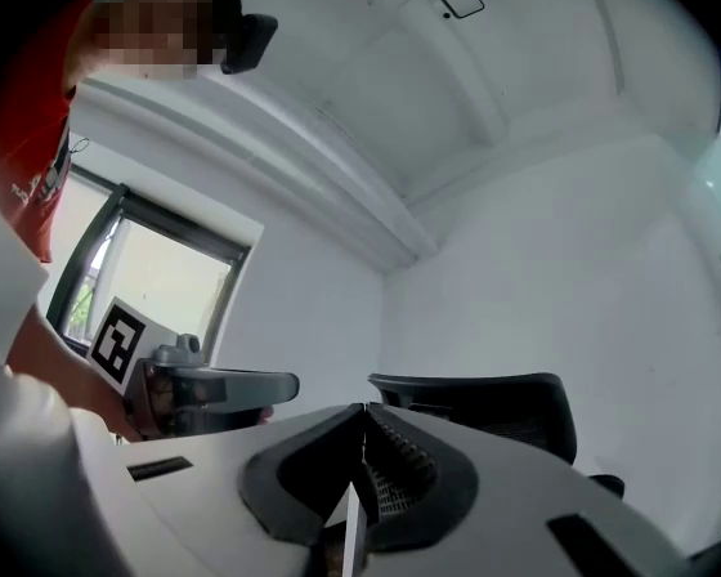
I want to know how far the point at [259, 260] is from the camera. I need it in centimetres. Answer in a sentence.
Along the camera's viewing axis, the point at [259, 260] is 99.1 centimetres out.
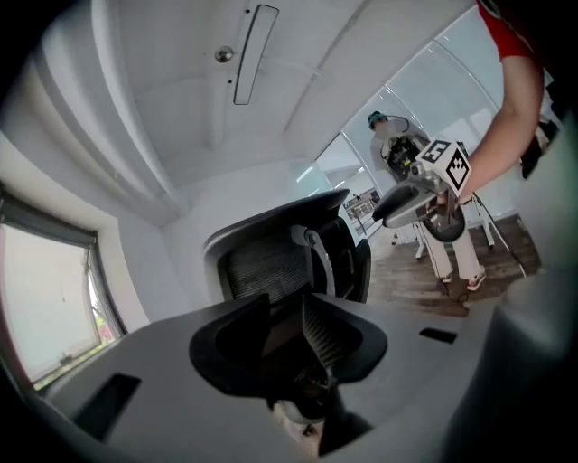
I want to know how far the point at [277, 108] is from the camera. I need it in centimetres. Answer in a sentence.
Along the camera's viewing axis, the point at [277, 108] is 227.9 centimetres out.
